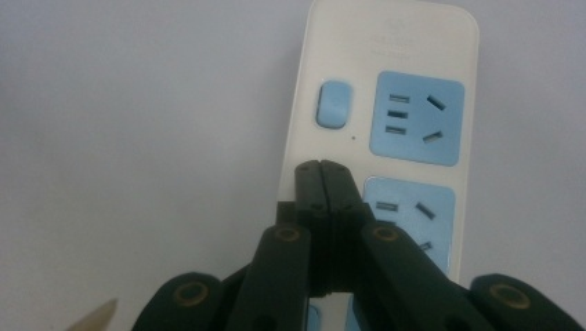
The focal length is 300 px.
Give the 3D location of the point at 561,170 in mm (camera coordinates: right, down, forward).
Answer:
(131, 2, 145)

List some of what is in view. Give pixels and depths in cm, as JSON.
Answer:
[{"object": "white power strip", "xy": [386, 83], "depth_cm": 11.9}]

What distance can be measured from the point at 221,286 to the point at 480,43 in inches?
6.64

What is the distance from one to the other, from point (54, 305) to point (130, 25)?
5.53 inches

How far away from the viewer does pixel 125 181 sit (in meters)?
0.144

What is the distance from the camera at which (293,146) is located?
0.117m

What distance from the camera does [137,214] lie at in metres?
0.142

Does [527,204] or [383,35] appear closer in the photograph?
[383,35]

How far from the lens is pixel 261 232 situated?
0.463 feet

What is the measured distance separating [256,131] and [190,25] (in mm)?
66

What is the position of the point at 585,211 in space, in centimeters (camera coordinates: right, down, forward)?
(13.9, 2.2, 14.2)

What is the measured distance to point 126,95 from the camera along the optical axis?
0.490 ft

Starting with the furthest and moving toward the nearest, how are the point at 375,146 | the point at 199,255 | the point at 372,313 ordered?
the point at 199,255 > the point at 375,146 > the point at 372,313

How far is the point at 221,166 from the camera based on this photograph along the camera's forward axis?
145 millimetres

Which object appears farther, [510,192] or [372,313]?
[510,192]

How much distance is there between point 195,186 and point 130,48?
0.079 metres

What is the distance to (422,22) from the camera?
0.123m

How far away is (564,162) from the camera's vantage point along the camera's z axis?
14.5cm
